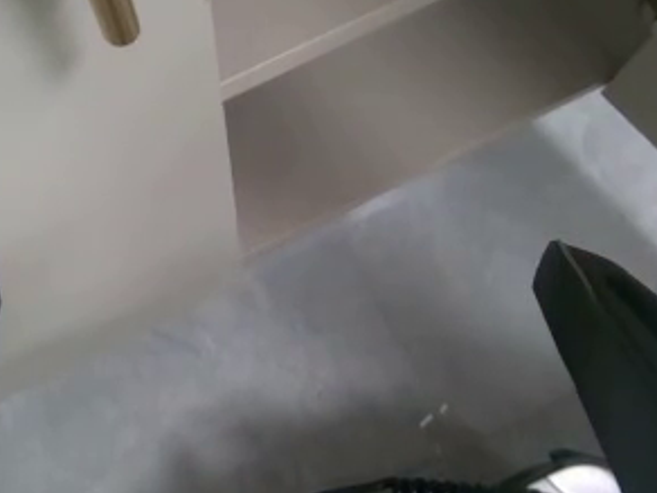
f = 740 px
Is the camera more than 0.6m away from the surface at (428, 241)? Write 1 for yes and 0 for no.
1

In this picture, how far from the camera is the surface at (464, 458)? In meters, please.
approx. 0.700m

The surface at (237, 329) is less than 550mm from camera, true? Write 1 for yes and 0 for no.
0

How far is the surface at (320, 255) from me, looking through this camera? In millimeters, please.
approx. 746mm

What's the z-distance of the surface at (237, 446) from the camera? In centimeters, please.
approx. 68.0cm

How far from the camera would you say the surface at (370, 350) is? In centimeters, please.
approx. 72.1cm

